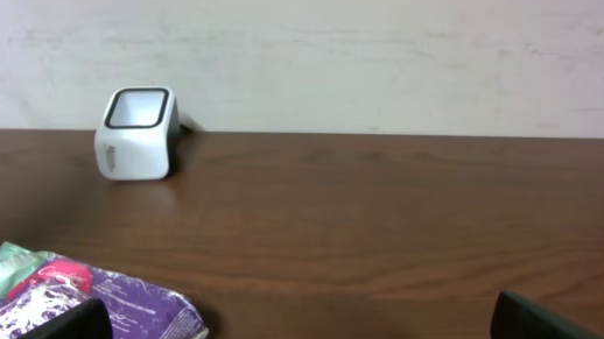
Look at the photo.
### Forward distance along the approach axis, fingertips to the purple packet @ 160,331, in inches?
3.7 inches

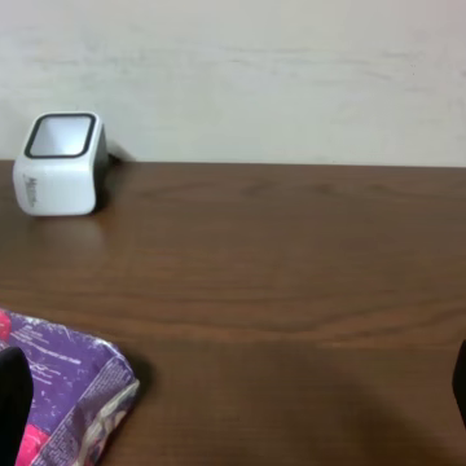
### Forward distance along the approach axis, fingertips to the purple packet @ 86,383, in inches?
3.7 inches

